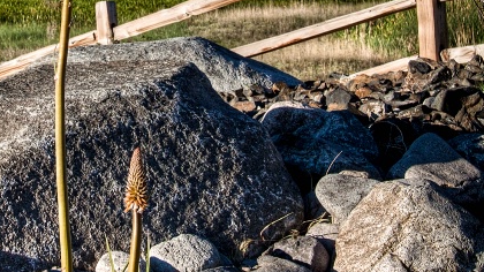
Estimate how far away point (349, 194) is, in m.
5.09
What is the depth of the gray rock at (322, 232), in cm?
491.0
